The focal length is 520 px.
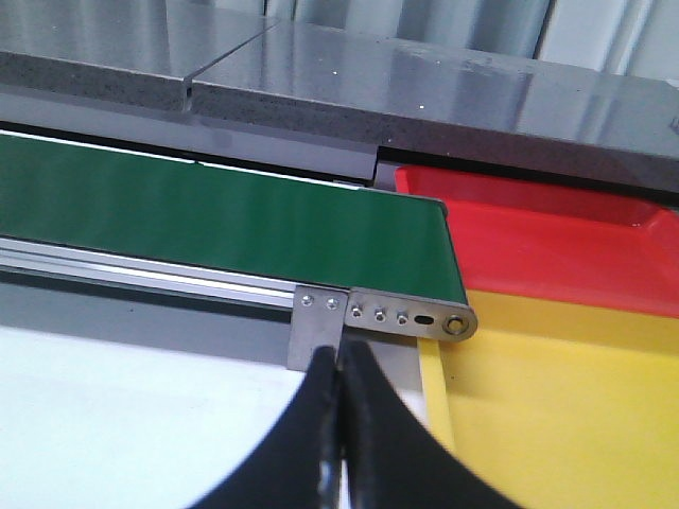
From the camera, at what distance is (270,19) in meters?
1.089

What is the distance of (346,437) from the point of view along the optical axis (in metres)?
0.092

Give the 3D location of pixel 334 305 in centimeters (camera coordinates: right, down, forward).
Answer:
(-0.1, 3.9, 32.3)

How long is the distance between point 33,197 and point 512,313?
36.2 cm

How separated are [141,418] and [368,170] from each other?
1.354ft

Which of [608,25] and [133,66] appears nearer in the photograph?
[133,66]

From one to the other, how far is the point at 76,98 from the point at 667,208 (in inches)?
27.55

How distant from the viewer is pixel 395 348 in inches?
14.96

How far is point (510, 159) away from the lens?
0.594 meters

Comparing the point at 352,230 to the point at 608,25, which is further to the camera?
the point at 608,25

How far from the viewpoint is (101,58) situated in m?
0.604

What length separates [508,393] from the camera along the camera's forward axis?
1.166 feet

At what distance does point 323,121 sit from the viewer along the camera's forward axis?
591mm

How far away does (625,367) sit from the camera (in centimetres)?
39.6

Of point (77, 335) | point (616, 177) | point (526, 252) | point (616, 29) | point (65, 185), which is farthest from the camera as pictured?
point (616, 29)

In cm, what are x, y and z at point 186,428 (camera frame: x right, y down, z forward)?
(-8.5, 10.6, 29.9)

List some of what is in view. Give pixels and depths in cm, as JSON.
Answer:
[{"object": "red tray", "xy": [552, 239], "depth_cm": 57.7}, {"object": "yellow tray", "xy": [578, 393], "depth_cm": 36.4}]

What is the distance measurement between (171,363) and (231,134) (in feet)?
1.156
